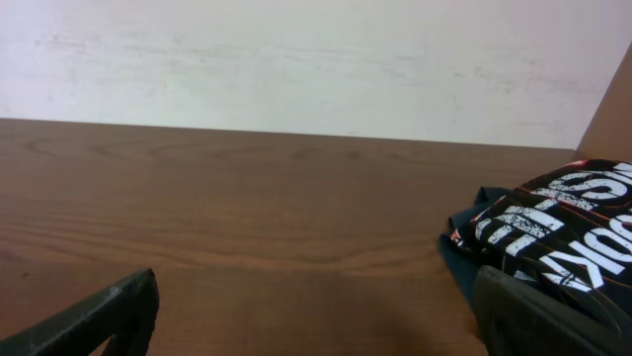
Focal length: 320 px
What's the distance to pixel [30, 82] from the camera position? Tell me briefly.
Pixel [30, 82] sits 58.5 centimeters from the camera.
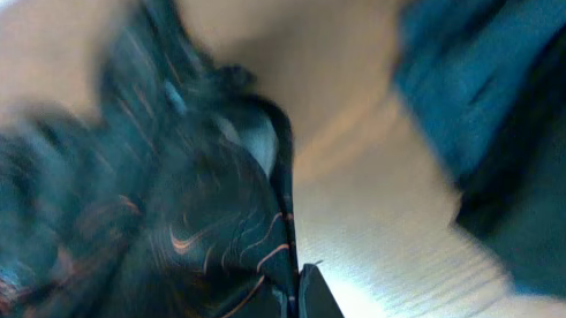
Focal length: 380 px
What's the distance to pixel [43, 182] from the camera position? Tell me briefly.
Pixel [43, 182] sits 40.7 centimeters from the camera.
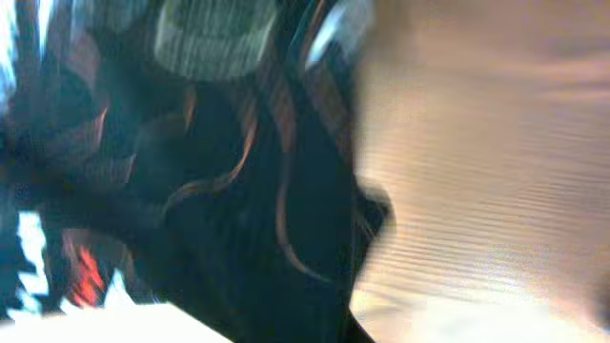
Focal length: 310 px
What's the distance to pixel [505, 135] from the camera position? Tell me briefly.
Pixel [505, 135] sits 18.2 centimeters from the camera.
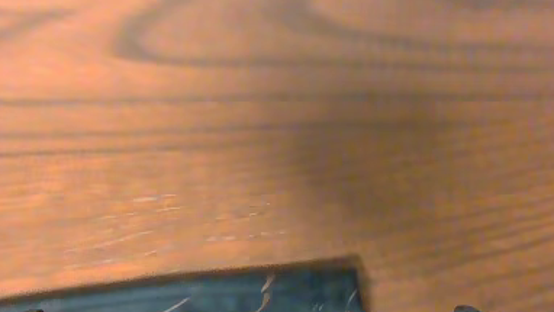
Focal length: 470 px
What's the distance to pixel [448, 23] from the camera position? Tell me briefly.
Pixel [448, 23] sits 26.4 centimeters from the camera.
